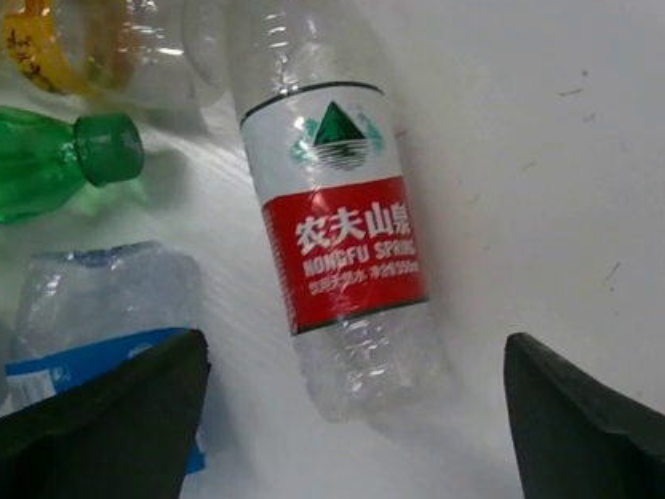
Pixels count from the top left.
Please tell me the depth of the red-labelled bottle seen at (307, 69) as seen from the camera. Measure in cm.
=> Estimated at 24.3 centimetres.
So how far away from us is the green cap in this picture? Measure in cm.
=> Maybe 26.8 centimetres.
